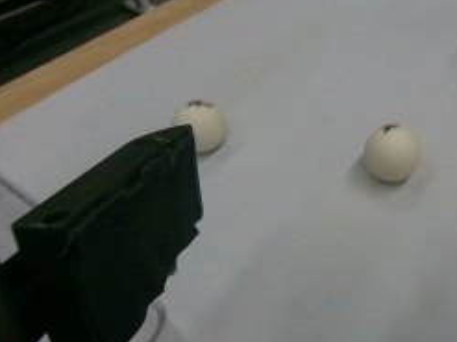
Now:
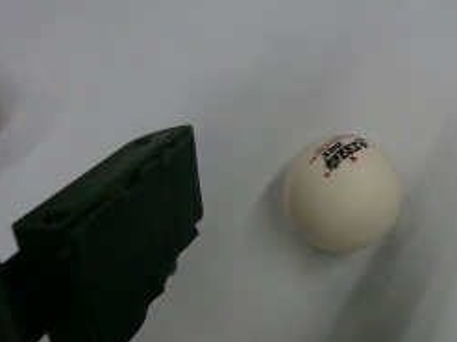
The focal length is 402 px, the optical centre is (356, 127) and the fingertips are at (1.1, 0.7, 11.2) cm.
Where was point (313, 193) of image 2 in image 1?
[378, 142]
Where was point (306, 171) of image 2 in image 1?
[374, 135]
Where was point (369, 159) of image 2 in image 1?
[403, 131]
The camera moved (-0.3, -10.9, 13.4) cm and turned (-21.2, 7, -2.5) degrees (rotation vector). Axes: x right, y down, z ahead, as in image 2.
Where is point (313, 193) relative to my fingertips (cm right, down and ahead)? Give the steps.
In image 1: (378, 142)
Lens distortion: small
With the camera's turn undone = (378, 142) rotated by (21.2, -7, 2.5) degrees = (331, -12)
Parallax in y = -12 − 193 = -205 px
Pixels from centre = -12 − 127 = -139 px
Depth = (focal length × move down − pixels from centre × move ahead) / parallax = (402 × (-10.9) − (-139) × 13.4) / (-205) = (-4381.8 − (-1862.6)) / (-205) = -2519.2 / (-205) = 12.3 cm
Right of the camera = (x − centre x) × depth / focal length = (313 − 356) × 12.3 / 402 = -1.3 cm
Down from the camera = (y − centre y) × depth / focal length = (193 − 127) × 12.3 / 402 = 2.0 cm
Offset = (right, down, depth) − fingertips = (-1.3, 2.0, 12.3) − (1.1, 0.7, 11.2) = (-2.4, 1.3, 1.1) cm
Would the fingertips close on that exact spot? maybe
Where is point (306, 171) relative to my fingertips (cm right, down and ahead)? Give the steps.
In image 1: (374, 135)
Lens distortion: small
With the camera's turn undone = (374, 135) rotated by (21.2, -7, 2.5) degrees = (327, -20)
Parallax in y = -20 − 171 = -191 px
Pixels from centre = -20 − 127 = -147 px
Depth = (focal length × move down − pixels from centre × move ahead) / parallax = (402 × (-10.9) − (-147) × 13.4) / (-191) = (-4381.8 − (-1969.8)) / (-191) = -2412 / (-191) = 12.6 cm
Right of the camera = (x − centre x) × depth / focal length = (306 − 356) × 12.6 / 402 = -1.6 cm
Down from the camera = (y − centre y) × depth / focal length = (171 − 127) × 12.6 / 402 = 1.4 cm
Offset = (right, down, depth) − fingertips = (-1.6, 1.4, 12.6) − (1.1, 0.7, 11.2) = (-2.7, 0.7, 1.4) cm
Would the fingertips close on that exact spot? maybe
